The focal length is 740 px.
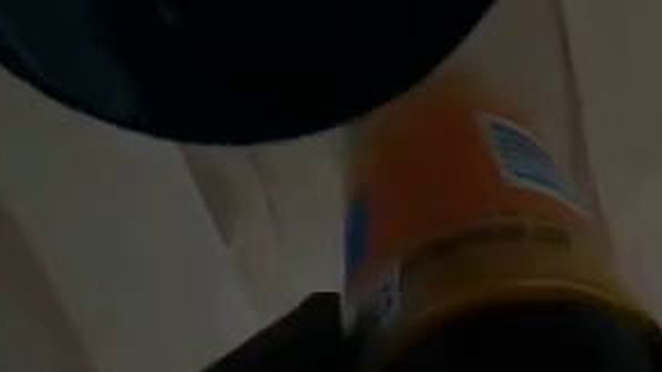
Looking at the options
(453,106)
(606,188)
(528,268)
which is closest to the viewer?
(528,268)

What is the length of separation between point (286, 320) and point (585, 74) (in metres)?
0.103

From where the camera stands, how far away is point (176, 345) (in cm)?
19.7

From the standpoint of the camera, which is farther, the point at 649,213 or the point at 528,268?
the point at 649,213

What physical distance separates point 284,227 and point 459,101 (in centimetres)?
6.0

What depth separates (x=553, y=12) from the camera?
0.521ft

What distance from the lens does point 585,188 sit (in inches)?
6.99

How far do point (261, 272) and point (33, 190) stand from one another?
5.4cm

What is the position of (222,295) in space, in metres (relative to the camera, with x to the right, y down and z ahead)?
(-0.026, 0.027, 0.191)

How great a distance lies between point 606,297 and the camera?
0.086m

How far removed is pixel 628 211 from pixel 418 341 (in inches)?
4.57

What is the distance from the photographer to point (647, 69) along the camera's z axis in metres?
0.164

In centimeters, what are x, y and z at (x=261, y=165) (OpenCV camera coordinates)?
(-1.5, -0.5, 17.6)

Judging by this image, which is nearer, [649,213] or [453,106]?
[453,106]

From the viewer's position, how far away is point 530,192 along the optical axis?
0.105m

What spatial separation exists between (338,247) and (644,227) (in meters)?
0.078

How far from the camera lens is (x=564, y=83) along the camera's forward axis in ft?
0.545

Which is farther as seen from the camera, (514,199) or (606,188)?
(606,188)

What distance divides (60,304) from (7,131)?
0.148ft

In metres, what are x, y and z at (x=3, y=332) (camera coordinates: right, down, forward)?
(-0.078, 0.036, 0.195)

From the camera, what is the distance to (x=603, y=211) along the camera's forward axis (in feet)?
0.591

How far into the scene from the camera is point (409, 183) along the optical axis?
0.377 ft

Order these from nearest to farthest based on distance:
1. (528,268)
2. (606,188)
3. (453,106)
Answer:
(528,268)
(453,106)
(606,188)
